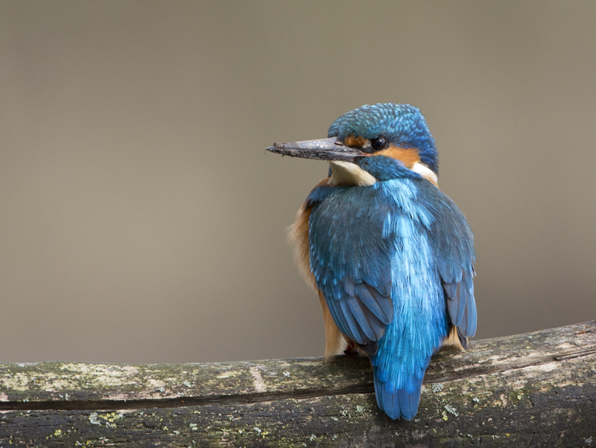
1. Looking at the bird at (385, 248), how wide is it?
It's about 6.5 centimeters across.
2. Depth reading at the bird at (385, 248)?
30.6 centimeters.
